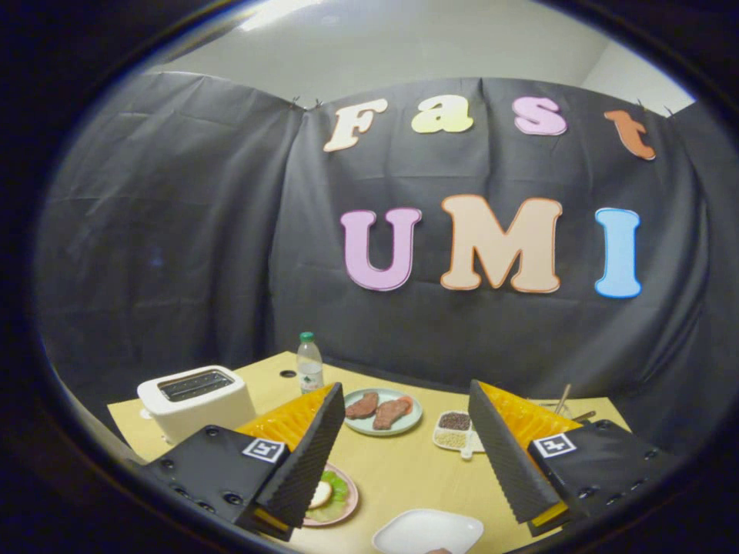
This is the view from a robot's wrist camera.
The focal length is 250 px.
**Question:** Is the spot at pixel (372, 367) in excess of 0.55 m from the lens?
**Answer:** yes

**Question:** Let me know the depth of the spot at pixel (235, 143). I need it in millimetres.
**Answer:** 858 mm

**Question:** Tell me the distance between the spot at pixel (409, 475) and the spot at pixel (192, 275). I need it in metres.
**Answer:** 0.929 m

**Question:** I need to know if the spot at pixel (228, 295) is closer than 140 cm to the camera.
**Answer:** yes

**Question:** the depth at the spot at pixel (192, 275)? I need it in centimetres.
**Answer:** 75.3 cm

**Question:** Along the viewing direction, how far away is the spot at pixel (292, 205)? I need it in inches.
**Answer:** 41.6 in

